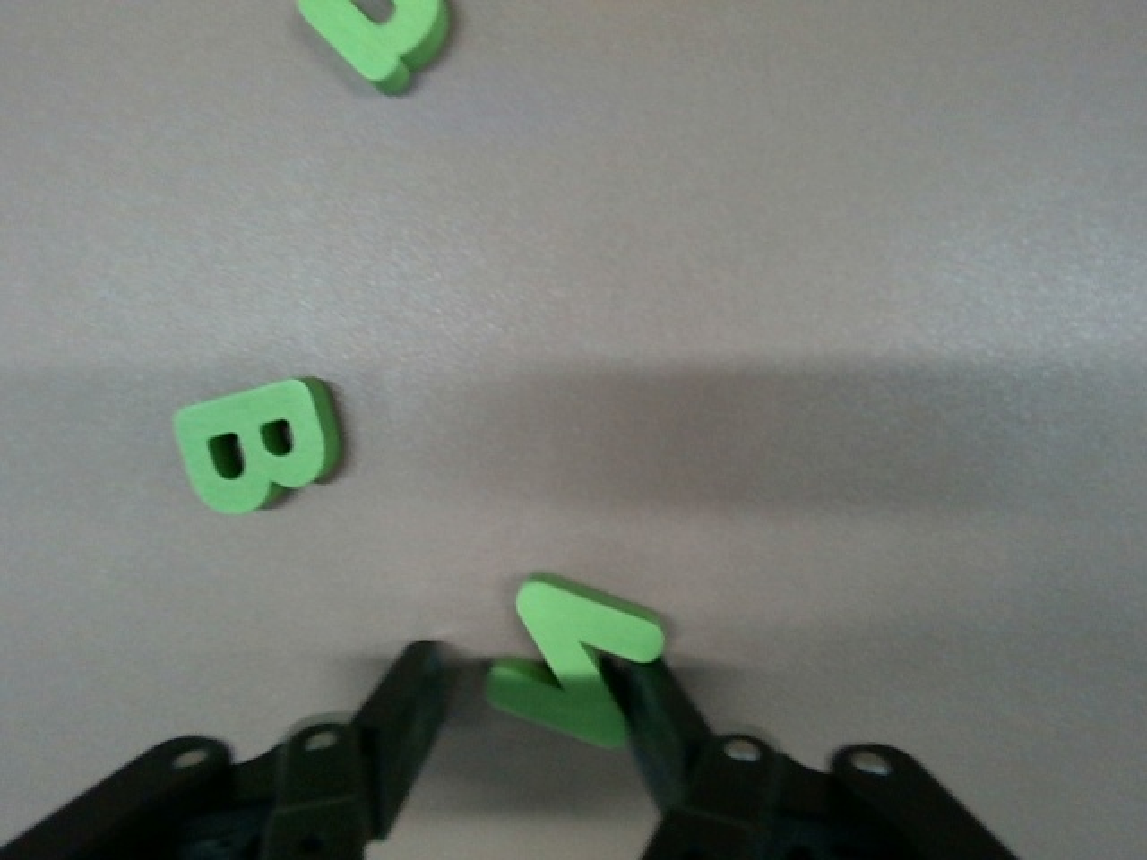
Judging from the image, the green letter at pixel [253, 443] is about 3cm long.
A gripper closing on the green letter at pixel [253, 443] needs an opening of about 2cm.
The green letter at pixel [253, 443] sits 14cm from the camera.
